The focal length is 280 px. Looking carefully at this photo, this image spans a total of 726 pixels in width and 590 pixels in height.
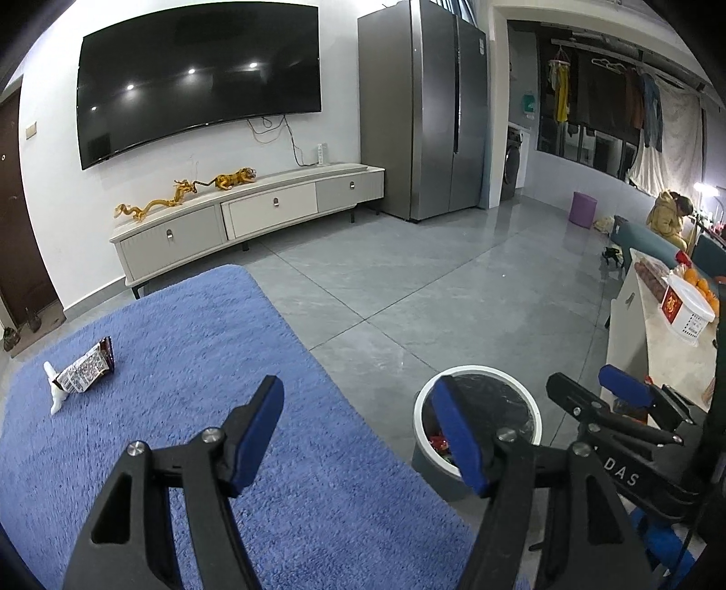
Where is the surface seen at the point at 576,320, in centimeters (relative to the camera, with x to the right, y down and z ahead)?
(104.3, 7.0, 103.9)

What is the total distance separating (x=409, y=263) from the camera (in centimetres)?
144.7

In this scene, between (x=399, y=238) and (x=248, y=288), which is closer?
(x=248, y=288)

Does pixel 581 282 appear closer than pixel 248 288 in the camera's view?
No

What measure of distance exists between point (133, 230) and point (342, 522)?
1480 mm

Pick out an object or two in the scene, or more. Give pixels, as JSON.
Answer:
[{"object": "crumpled snack wrapper", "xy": [84, 366]}]

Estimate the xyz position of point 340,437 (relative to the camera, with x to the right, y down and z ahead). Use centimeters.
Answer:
(-1.6, 10.8, 21.2)

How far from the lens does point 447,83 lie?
140.2 centimetres

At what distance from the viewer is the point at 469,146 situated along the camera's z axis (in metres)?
1.86

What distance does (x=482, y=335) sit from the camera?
0.99m

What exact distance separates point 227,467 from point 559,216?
3573mm

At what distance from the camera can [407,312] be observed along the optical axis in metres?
1.11

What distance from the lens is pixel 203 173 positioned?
52.47 inches

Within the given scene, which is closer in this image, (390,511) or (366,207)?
(390,511)

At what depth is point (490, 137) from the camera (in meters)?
1.95

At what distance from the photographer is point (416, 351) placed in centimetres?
93.7

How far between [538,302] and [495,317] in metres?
0.32

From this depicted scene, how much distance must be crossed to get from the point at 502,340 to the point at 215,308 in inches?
38.35
